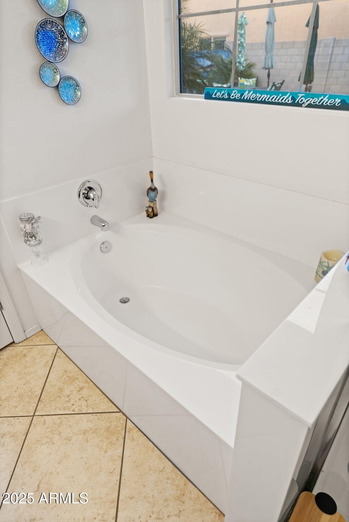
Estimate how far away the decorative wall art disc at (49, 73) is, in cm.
146.5
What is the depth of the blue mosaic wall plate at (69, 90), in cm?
156.0
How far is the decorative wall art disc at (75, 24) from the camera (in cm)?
147.6
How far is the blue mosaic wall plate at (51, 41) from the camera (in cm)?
142.3
